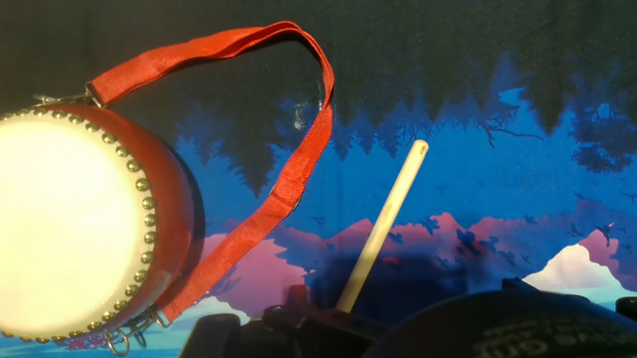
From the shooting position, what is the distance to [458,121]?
1.389 ft

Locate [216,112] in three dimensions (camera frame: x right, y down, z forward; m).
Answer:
(-0.102, -0.064, 0.424)

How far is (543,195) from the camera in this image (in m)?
0.425

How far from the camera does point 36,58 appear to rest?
0.422 metres

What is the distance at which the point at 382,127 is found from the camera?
1.390 ft

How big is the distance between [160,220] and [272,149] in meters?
0.131

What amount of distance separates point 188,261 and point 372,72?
0.249 metres

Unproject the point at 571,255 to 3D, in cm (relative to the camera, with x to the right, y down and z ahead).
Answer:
(23.2, 7.0, 42.6)

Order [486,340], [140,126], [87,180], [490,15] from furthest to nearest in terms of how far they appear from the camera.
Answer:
1. [490,15]
2. [140,126]
3. [87,180]
4. [486,340]

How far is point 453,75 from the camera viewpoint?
42.2 cm

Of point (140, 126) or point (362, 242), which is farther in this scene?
point (362, 242)

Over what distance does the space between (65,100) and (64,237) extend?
16.6cm

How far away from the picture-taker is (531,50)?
42.2 centimetres

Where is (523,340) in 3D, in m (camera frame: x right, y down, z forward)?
(0.049, 0.039, 0.111)

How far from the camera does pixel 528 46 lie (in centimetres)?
42.2

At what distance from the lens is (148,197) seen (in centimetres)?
32.3

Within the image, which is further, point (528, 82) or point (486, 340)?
point (528, 82)

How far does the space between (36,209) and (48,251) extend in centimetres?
3.0

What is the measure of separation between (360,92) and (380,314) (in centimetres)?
21.1

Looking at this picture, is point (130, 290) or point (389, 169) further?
point (389, 169)

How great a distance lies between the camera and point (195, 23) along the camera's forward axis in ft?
1.383

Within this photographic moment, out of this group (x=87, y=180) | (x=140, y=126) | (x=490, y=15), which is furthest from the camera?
(x=490, y=15)

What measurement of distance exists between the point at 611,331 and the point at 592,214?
1.169ft
